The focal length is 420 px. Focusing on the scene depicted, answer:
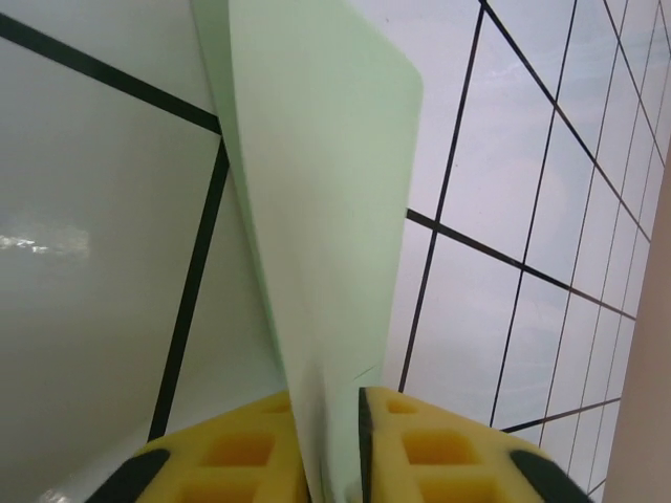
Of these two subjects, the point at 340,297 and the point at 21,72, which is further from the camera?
the point at 340,297

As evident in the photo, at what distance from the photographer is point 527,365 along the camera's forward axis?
0.878 feet

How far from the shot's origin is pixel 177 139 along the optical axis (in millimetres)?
94

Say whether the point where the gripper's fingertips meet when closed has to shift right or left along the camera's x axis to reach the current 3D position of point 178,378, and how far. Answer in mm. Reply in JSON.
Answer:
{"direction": "left", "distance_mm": 39}

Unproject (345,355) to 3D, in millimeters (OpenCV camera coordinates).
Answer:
(4, 35, 141)

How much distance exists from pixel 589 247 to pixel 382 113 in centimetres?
27.9

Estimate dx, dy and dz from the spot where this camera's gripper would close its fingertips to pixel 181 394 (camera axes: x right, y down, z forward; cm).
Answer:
(-3.9, 0.1, 0.8)

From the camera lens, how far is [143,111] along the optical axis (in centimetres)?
8.8

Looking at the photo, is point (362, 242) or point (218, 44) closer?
point (218, 44)

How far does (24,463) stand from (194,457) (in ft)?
0.146

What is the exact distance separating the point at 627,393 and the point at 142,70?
673 mm

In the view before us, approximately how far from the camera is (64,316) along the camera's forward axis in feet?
0.270

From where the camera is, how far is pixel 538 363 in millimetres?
282

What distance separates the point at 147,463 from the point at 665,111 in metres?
0.635

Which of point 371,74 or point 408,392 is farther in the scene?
point 408,392

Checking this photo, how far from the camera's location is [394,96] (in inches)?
5.63

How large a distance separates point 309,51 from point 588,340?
1.215 ft

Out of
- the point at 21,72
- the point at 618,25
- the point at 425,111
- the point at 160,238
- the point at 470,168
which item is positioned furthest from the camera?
the point at 618,25

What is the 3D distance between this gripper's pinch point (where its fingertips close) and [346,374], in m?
0.050

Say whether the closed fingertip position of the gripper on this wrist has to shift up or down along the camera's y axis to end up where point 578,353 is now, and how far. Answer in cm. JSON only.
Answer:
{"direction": "down", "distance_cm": 5.0}

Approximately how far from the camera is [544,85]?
0.768 feet

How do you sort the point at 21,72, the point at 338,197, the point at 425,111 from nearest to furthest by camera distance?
the point at 21,72, the point at 338,197, the point at 425,111

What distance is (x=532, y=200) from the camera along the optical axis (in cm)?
24.1

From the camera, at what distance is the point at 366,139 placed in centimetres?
13.5

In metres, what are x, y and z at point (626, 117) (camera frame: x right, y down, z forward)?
(0.263, -0.122, 0.369)

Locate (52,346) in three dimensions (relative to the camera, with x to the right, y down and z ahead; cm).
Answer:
(-5.6, 1.8, 8.2)

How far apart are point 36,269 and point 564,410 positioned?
38.3 cm
